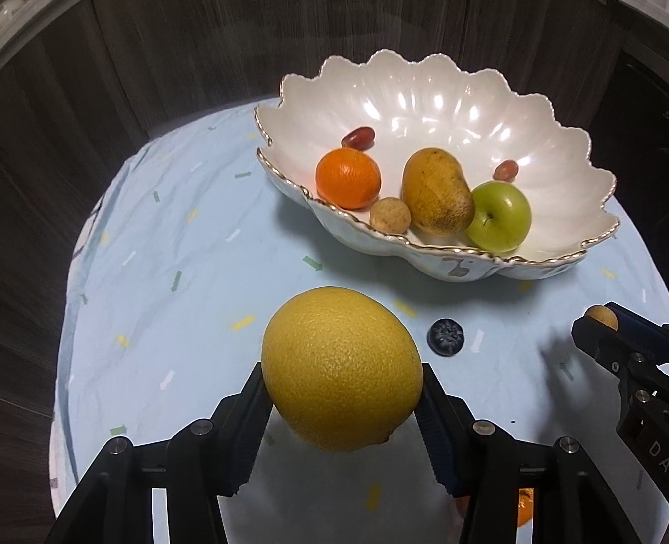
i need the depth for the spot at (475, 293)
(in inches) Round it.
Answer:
7 inches
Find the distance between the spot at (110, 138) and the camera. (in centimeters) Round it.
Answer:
42 centimeters
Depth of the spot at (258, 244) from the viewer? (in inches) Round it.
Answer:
8 inches
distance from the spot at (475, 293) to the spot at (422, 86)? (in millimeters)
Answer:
231 millimeters
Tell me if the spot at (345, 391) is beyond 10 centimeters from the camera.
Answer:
Nope
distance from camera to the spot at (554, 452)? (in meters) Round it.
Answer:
0.06 meters
